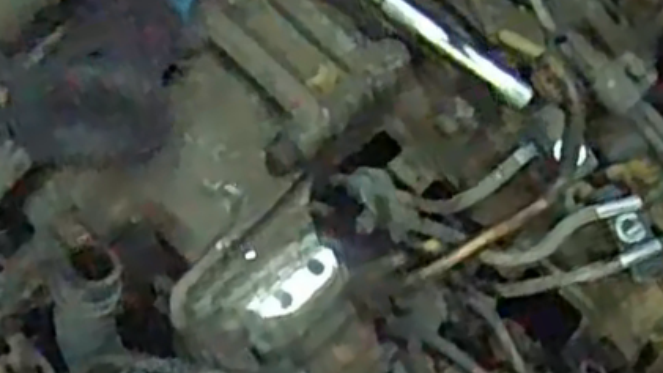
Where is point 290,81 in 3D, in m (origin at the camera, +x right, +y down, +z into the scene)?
(-0.022, -0.056, 0.560)

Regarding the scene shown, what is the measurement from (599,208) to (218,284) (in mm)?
203

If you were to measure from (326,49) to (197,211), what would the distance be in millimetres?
111

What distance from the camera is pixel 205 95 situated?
57.0 centimetres

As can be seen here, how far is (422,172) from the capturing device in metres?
0.62

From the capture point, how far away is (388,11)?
1.845 feet

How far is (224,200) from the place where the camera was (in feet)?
1.82

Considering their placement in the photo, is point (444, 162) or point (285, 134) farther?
point (444, 162)

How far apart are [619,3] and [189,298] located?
30.5 cm

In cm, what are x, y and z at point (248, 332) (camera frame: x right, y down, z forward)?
(-4.2, 7.4, 54.1)

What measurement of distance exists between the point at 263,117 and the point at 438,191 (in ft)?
0.39

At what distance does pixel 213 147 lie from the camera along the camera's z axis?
569mm

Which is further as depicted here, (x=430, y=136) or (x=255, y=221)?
(x=430, y=136)

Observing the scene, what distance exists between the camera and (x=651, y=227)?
55.9 centimetres

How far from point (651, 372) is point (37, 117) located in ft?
1.22

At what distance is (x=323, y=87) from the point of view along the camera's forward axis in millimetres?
570

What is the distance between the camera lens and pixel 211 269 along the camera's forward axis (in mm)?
552

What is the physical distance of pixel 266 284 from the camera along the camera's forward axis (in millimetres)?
558

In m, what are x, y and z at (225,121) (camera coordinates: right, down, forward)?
(-0.056, -0.035, 0.569)

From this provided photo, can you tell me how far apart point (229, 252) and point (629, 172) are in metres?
0.22
